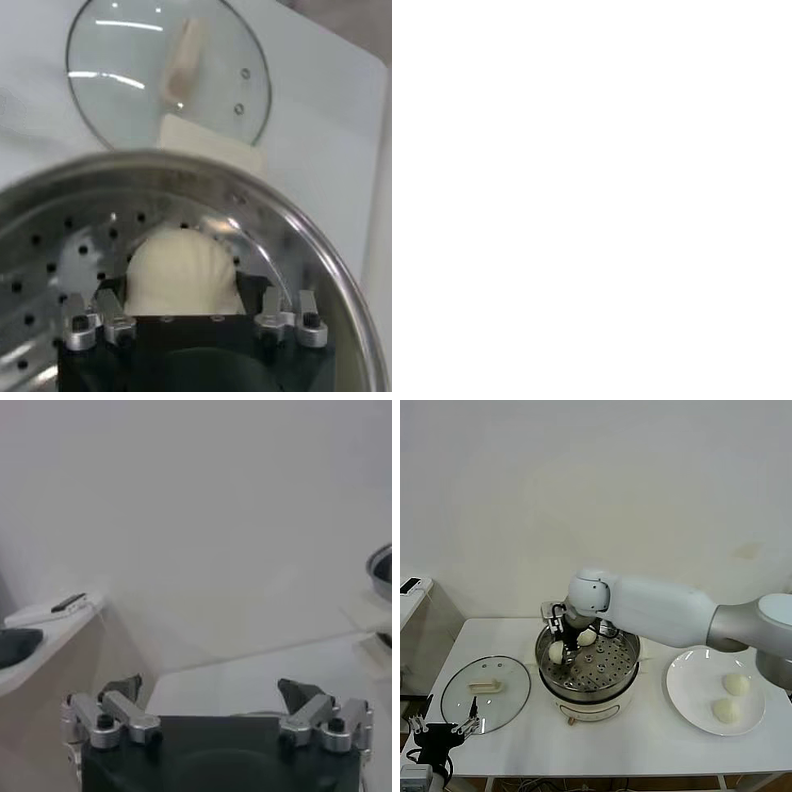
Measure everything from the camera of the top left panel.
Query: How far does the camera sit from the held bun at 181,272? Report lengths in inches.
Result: Somewhere near 8.8in.
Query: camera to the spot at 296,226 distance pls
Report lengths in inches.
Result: Estimated at 10.4in.
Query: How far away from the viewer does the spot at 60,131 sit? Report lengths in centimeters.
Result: About 40.4cm.
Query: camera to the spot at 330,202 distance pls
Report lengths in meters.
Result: Depth: 0.521m.
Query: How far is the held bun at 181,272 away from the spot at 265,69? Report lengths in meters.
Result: Around 0.398m, point to point.
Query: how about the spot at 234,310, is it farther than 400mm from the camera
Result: No.
